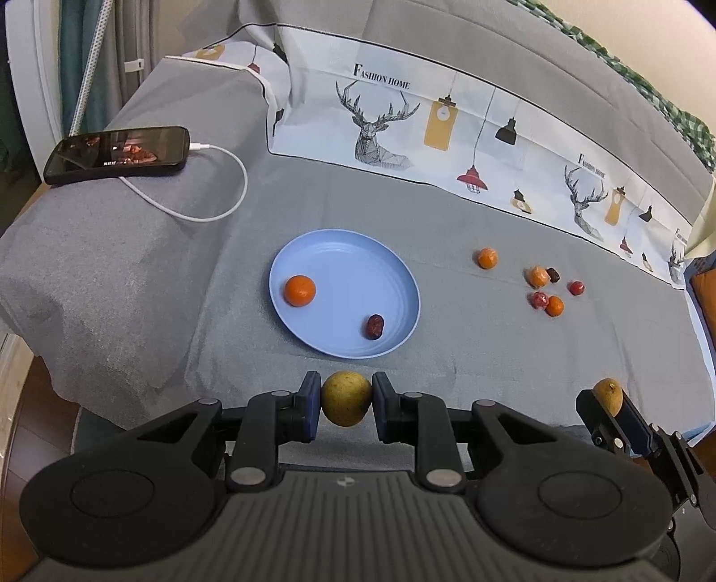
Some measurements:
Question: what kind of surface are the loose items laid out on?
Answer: They're on a surface covered with grey cloth.

Question: From where the camera stands, is the printed deer-pattern cloth at <448, 121> or the phone at <116, 152> closer?
Answer: phone

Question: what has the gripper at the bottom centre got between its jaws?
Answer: A yellow-green round fruit-like object

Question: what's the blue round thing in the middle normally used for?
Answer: Serving or holding food

Question: In terms of depth, which comes first from the camera: the red date at <375, 326> or the blue plate at <389, 264>?
Answer: red date

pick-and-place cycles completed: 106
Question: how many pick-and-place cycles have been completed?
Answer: 106 pick-and-place cycles have been completed.

